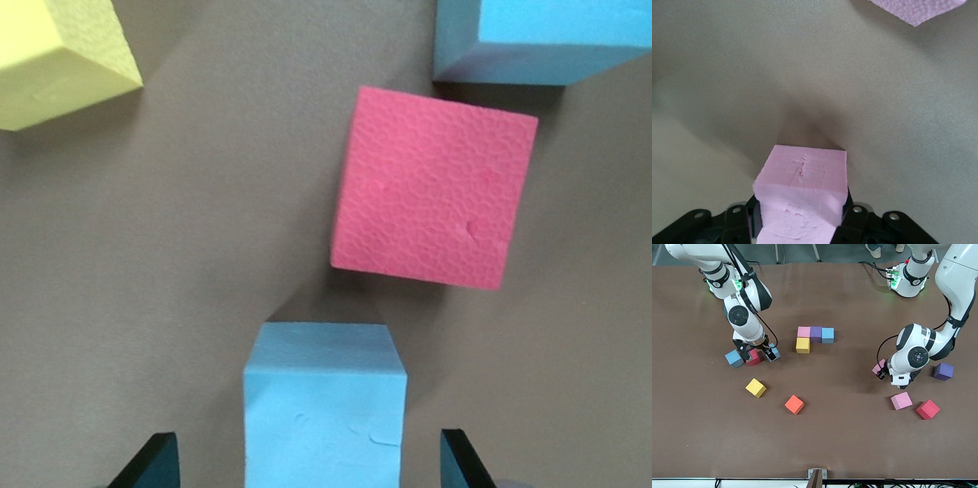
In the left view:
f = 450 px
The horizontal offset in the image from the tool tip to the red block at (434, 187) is 0.042 m to the right.
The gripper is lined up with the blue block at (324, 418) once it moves 0.005 m to the right and 0.008 m up.
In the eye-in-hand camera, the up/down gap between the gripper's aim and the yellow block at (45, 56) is 0.131 m up.
